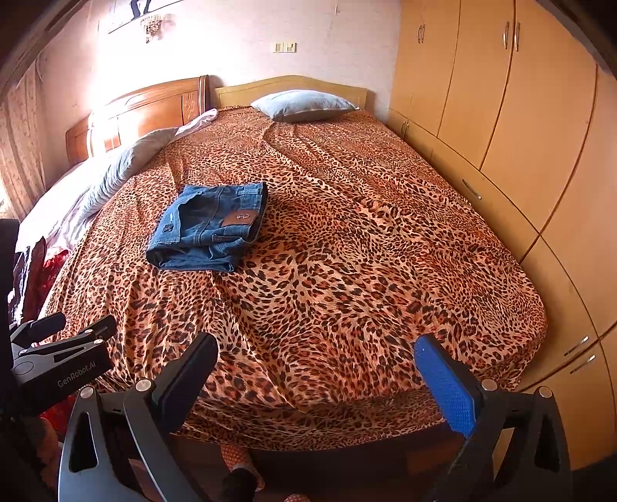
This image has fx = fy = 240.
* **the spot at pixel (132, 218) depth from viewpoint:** 47.4 centimeters.
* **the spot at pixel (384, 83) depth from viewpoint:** 139.3 centimeters.
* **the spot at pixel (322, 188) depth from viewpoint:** 57.8 centimeters.
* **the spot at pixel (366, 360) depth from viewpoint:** 29.2 centimeters.
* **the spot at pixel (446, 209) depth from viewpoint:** 56.4 centimeters.
